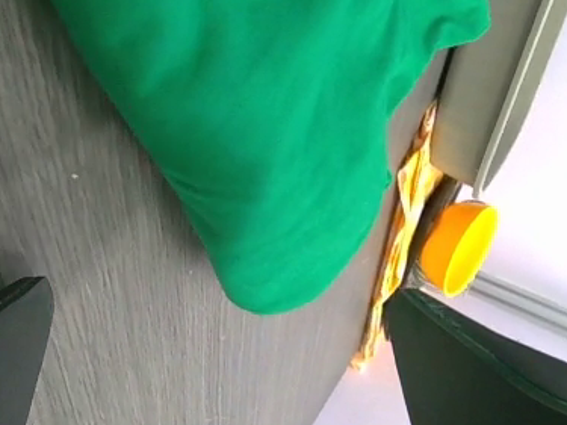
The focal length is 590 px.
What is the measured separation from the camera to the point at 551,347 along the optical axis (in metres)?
0.89

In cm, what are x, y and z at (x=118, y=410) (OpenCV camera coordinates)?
(-6.4, 7.8, 22.5)

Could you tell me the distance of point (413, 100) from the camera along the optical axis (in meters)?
0.48

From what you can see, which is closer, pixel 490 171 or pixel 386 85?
pixel 386 85

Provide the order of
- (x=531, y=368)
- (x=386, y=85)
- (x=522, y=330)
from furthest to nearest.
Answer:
(x=522, y=330) > (x=386, y=85) > (x=531, y=368)

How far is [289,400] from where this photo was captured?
0.52 metres

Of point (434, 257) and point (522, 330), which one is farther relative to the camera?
point (522, 330)

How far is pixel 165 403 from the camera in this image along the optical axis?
0.27 metres

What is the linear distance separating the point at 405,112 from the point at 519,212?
0.47m

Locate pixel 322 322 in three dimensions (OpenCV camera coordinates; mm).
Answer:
(33, 95, 511)

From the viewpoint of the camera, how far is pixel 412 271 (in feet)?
2.30

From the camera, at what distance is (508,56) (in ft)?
1.61

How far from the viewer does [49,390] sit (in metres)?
0.18

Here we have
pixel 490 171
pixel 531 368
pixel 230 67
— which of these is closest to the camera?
pixel 531 368

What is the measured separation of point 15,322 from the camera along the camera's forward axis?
12.1cm

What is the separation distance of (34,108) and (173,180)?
4.4 cm

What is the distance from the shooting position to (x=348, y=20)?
0.19m

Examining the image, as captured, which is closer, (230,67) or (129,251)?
(230,67)

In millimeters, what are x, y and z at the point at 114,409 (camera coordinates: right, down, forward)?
(-65, 76, 221)

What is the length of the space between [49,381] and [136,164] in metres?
0.07

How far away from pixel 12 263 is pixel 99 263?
3.6 cm

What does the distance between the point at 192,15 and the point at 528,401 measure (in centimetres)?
9.5

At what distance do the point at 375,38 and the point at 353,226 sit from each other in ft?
0.23
